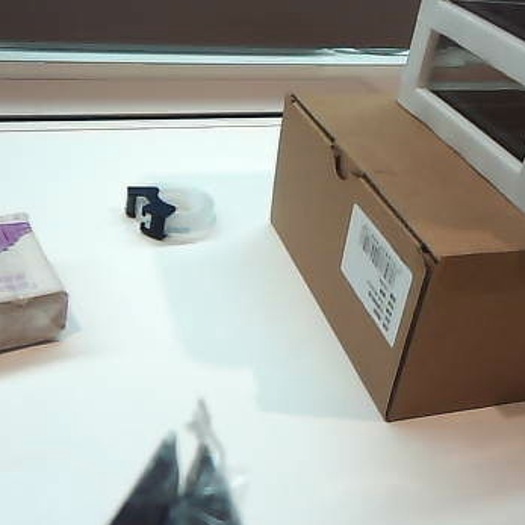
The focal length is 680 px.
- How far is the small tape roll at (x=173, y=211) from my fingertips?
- 13.2 inches.
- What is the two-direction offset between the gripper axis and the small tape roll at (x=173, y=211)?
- Left 1.7 inches / down 5.3 inches.
